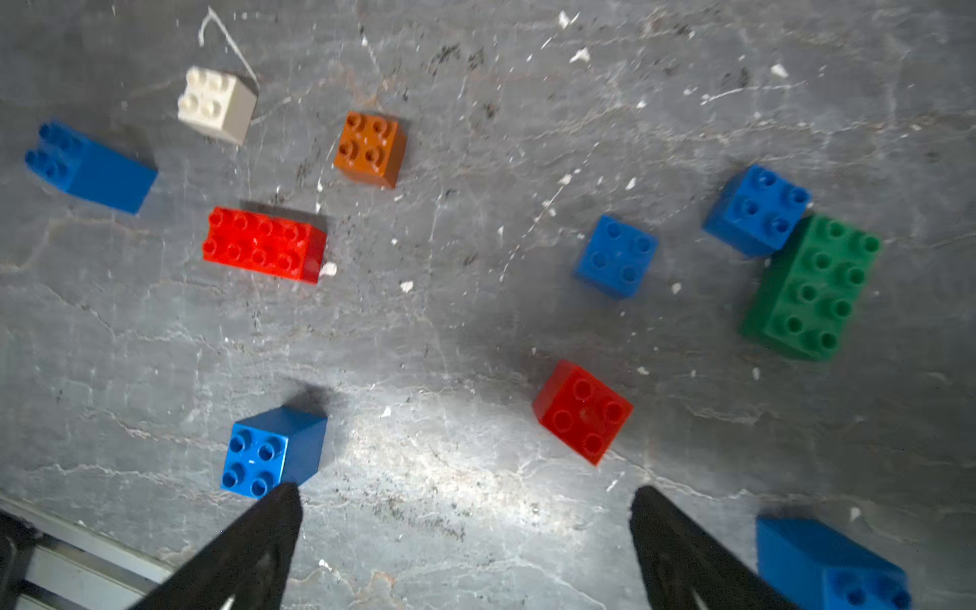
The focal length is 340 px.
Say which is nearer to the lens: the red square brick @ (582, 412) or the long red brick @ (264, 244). It's the red square brick.
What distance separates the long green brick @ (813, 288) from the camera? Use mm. Approximately 165 millimetres.
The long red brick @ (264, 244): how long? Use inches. Maybe 2.7 inches.
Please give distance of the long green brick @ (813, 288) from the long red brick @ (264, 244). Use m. It comes to 0.290 metres.
